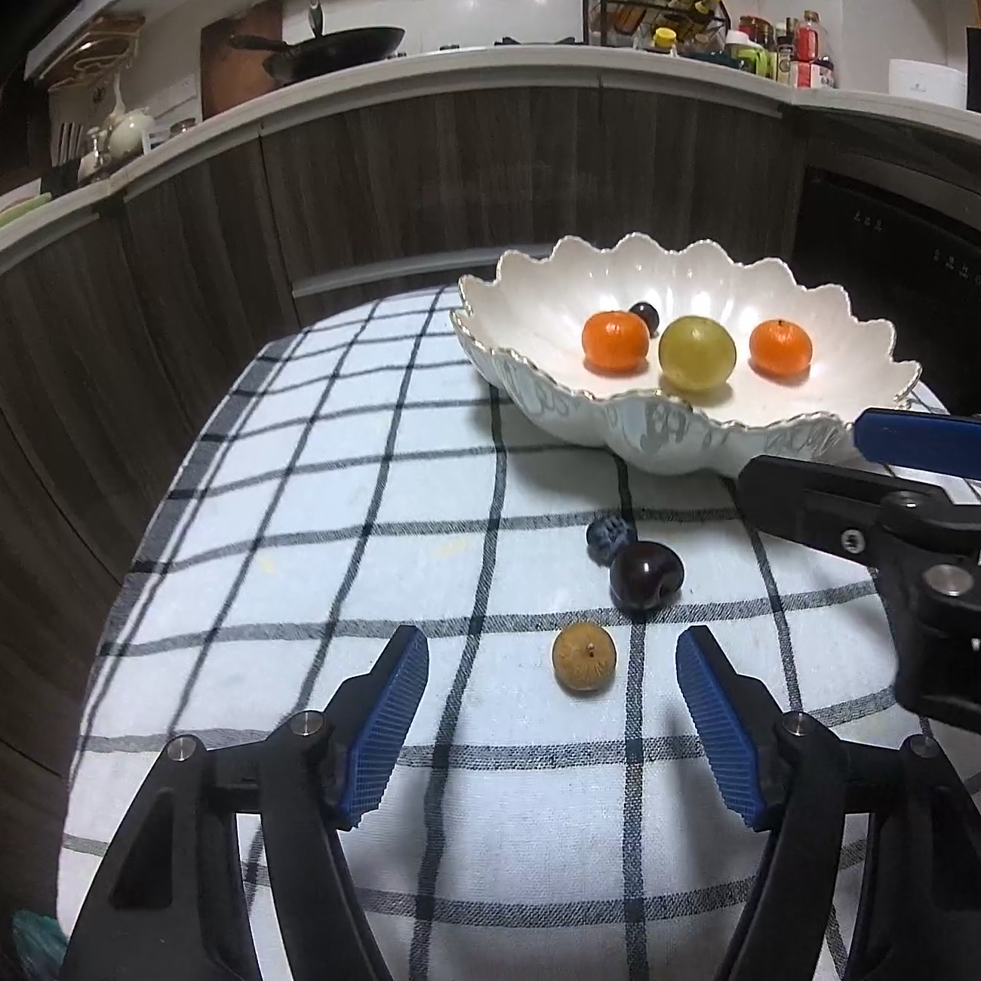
Which direction should the green fruit located at (697, 352) be pushed, away from the camera or toward the camera, so it ends up the same distance from the lens as the tan round fruit located at (583, 656)?
toward the camera
If they were exactly equal in size, which would fill more of the frame: the dark cherry located at (647, 577) or the green fruit located at (697, 352)?
the dark cherry
